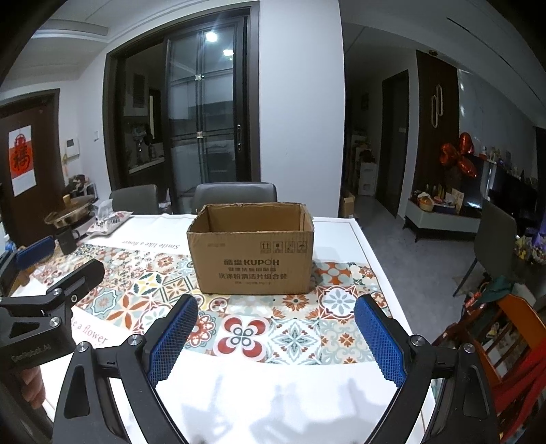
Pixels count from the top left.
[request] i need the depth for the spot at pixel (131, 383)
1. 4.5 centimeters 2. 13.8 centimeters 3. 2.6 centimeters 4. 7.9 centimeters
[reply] 1. 4.5 centimeters
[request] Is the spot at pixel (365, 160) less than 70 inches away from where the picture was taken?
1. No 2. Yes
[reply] 1. No
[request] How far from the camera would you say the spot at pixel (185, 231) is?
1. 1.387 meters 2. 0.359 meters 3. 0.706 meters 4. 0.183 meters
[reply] 3. 0.706 meters
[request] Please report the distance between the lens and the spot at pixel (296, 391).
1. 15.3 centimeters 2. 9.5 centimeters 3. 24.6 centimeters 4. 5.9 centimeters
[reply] 3. 24.6 centimeters
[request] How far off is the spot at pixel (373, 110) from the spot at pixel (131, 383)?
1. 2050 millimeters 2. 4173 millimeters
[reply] 2. 4173 millimeters
